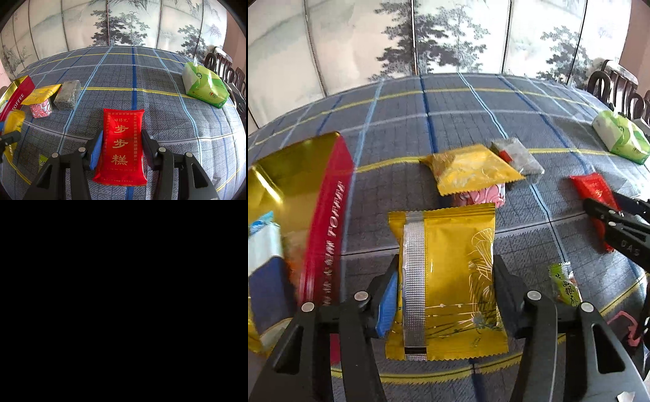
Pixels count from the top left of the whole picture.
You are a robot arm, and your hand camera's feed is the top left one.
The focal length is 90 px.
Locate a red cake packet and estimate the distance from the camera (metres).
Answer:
[124, 145], 0.105 metres

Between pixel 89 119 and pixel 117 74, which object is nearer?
pixel 89 119

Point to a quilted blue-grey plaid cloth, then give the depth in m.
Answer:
(153, 80), 0.210 m

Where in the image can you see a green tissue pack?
(204, 89)

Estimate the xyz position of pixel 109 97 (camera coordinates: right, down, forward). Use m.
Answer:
(-0.021, -0.015, 0.171)

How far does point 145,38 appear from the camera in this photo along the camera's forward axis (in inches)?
28.90

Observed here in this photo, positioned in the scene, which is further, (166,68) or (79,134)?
(166,68)

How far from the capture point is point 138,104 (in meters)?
0.161

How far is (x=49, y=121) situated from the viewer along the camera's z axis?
0.136m

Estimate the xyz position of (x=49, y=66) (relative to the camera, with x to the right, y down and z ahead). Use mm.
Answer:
(-325, -181, 309)

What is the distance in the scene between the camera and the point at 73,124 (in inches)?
5.33

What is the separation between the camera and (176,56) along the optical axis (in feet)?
1.175

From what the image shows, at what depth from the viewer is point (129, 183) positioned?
3.06 inches

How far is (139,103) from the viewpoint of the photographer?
162 mm

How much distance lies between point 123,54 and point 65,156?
0.353m

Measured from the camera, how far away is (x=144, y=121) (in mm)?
138

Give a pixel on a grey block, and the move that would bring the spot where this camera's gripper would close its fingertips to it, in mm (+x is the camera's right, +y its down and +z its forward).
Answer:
(67,96), offset (-89, -52, 9)

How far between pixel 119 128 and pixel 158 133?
5.8cm

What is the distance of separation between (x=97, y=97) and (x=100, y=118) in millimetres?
45

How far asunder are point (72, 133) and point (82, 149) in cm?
6.2

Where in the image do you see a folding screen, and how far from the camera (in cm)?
(123, 27), 64.3 cm

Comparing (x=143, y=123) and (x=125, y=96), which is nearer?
(x=143, y=123)
